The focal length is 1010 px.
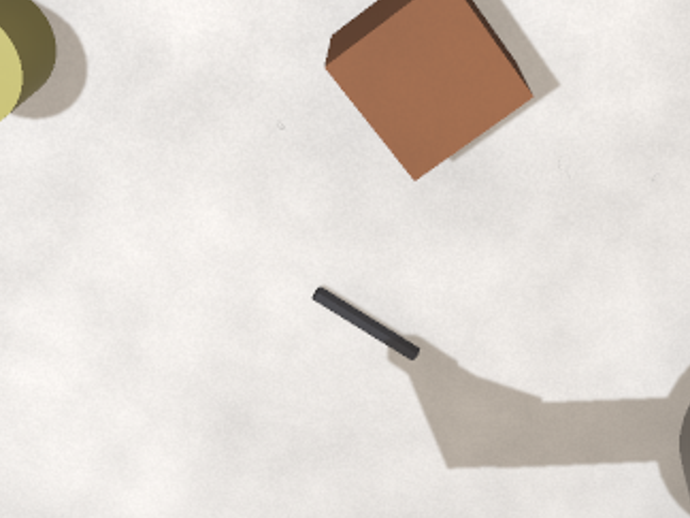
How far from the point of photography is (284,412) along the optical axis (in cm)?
27.3

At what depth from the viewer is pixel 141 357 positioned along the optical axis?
26.7 centimetres

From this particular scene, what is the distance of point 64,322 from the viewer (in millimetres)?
264

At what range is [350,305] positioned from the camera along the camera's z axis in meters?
0.257

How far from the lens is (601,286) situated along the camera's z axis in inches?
10.02

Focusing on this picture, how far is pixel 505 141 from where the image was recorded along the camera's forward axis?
0.787 ft

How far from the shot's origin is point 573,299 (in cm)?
25.6

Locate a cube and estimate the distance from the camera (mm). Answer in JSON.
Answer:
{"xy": [426, 69], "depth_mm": 203}

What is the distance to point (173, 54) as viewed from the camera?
234 mm
